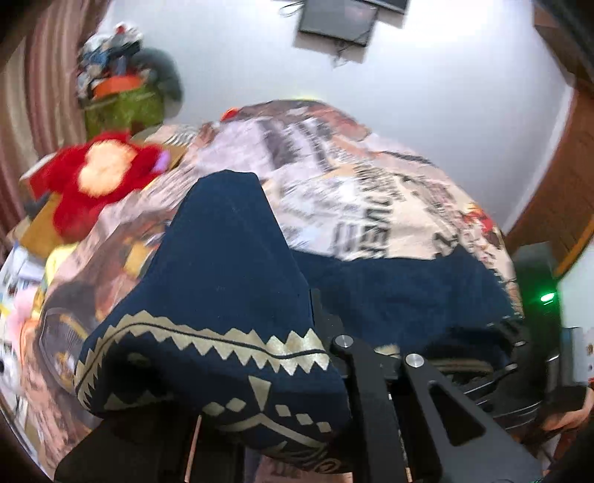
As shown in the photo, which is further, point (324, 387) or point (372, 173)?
point (372, 173)

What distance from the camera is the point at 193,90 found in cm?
116.9

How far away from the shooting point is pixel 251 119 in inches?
20.49

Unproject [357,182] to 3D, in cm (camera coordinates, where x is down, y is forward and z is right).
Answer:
(-10.3, 39.1, 10.7)

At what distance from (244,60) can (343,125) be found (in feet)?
3.25

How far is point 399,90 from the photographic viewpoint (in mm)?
1082

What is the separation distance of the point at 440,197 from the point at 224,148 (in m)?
0.49

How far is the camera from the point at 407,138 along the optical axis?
51.08 inches

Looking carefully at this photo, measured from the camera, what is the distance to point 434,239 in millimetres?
319

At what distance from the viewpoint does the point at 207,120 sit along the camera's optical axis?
52.43 inches

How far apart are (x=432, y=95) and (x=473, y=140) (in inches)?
19.05

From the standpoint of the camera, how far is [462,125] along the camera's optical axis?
1.13m

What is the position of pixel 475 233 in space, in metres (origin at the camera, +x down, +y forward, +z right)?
(-0.013, 0.396, 0.397)

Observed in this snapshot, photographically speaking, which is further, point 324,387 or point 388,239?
point 388,239

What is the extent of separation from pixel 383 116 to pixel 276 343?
1.52 meters

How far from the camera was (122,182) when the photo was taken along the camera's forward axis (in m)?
0.34

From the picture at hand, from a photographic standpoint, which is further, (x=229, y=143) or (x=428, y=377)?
(x=229, y=143)
